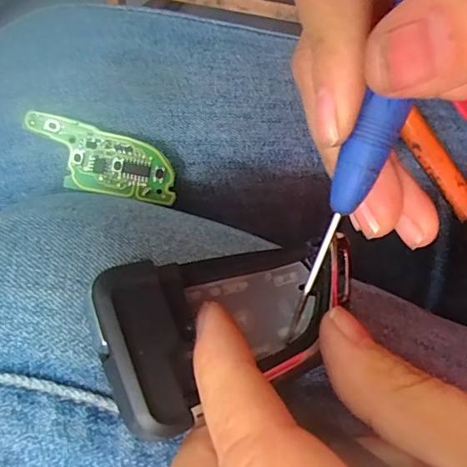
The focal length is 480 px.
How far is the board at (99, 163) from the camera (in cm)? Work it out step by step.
Edge pixels: (25, 127), (173, 167)
Physical span ~ 5.3 cm
Span in pixels = sqrt((173 - 25)**2 + (167 - 127)**2) = 153 px
Distance = focal length * physical span / span in pixels = 480 * 5.3 / 153 = 16.6 cm
